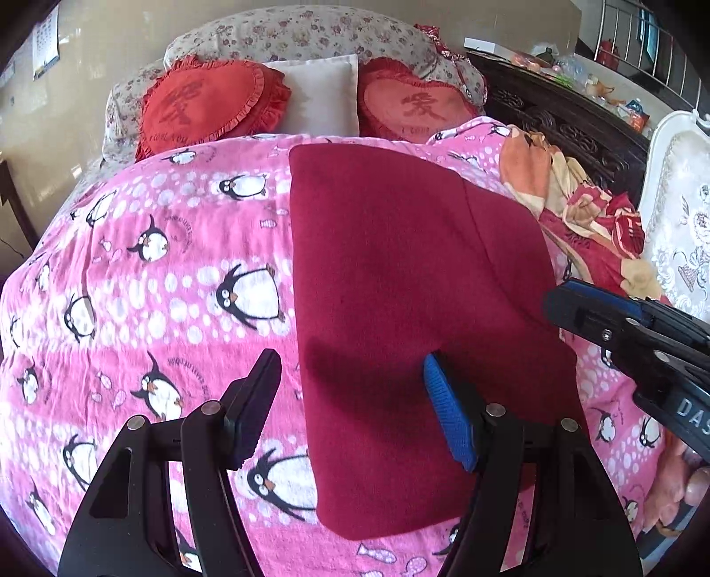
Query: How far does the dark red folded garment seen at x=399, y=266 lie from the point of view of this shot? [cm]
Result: 14.5cm.
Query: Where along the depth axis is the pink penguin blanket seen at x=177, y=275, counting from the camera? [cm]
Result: 19.1cm.
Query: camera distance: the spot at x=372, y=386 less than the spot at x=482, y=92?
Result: Yes.
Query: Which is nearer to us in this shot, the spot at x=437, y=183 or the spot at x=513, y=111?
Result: The spot at x=437, y=183.
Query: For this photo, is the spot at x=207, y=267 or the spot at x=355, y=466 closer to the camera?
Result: The spot at x=355, y=466.
